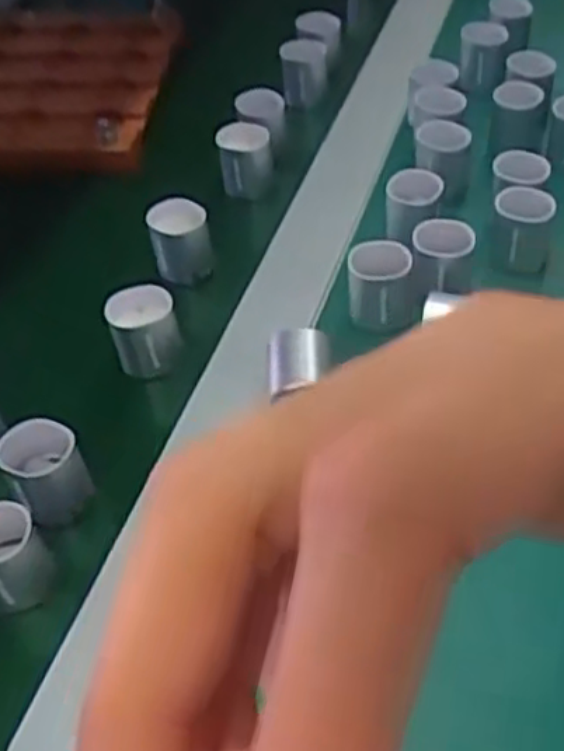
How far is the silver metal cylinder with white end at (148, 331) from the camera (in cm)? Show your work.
Edges: (128, 286), (159, 376)
Actual span ≈ 4.6 cm
Apparent span = sqrt((159 - 128)^2 + (376 - 286)^2) = 95 px
Focal length ≈ 900 px
Distance = focal length * actual span / apparent span = 900 * 4.6 / 95 = 43.6 cm
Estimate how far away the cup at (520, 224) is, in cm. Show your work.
Edges: (524, 186), (524, 274)
Actual span ≈ 4.7 cm
Apparent span = 274 - 186 = 88 px
Distance = focal length * actual span / apparent span = 900 * 4.7 / 88 = 48.1 cm
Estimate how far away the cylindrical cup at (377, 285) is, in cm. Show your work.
Edges: (381, 239), (381, 332)
Actual span ≈ 4.5 cm
Apparent span = 332 - 239 = 93 px
Distance = focal length * actual span / apparent span = 900 * 4.5 / 93 = 43.5 cm
